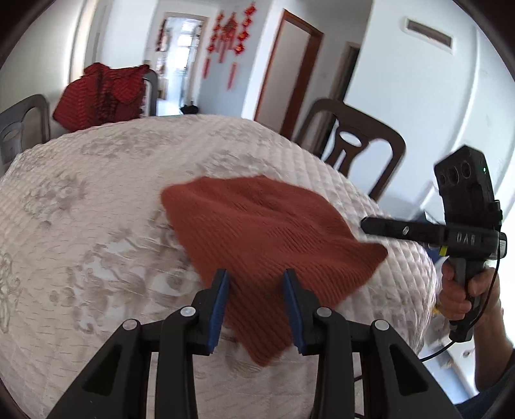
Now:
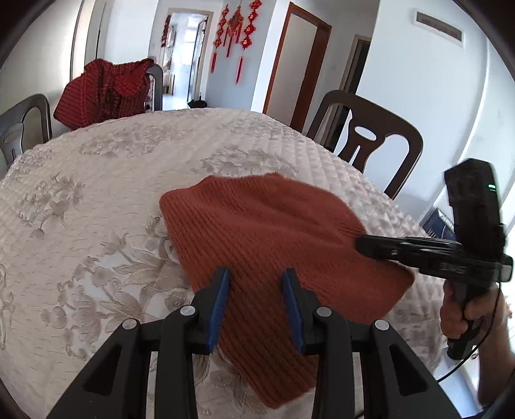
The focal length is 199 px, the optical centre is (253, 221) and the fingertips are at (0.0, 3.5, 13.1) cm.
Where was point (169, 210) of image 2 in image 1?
[170, 205]
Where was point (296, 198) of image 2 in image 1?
[281, 197]
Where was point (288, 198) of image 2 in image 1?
[274, 197]
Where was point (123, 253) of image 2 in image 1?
[128, 240]
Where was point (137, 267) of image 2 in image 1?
[141, 252]
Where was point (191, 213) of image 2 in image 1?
[190, 208]
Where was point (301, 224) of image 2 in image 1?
[287, 220]
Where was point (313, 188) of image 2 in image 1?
[297, 189]
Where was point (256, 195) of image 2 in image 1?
[246, 194]
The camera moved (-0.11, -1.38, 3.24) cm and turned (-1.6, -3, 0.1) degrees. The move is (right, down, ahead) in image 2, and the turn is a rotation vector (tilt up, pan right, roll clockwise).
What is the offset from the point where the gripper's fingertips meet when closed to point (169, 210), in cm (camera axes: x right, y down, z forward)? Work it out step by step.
In image 1: (170, 205)
Lens distortion: too large to triangulate
Estimated depth ≈ 16.7 cm
Right of the camera ≈ -7.6 cm
Down from the camera ≈ -1.0 cm
From the fingertips = (right, down, depth) − fingertips = (-7.6, -1.0, 16.7) − (0.0, 3.5, 13.1) = (-7.6, -4.5, 3.6) cm
Would the fingertips close on that exact spot? no
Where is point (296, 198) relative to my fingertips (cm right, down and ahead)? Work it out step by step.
In image 1: (281, 197)
Lens distortion: small
Without the rotation = (281, 197) rotated by (1.6, 3, -0.1) degrees = (292, 191)
Disparity in y = 191 − 198 = -7 px, too small to triangulate
Estimated depth ≈ 20.1 cm
Right of the camera ≈ 4.4 cm
Down from the camera ≈ -2.5 cm
From the fingertips = (right, down, depth) − fingertips = (4.4, -2.5, 20.1) − (0.0, 3.5, 13.1) = (4.4, -6.0, 7.0) cm
Would the fingertips close on that exact spot? no
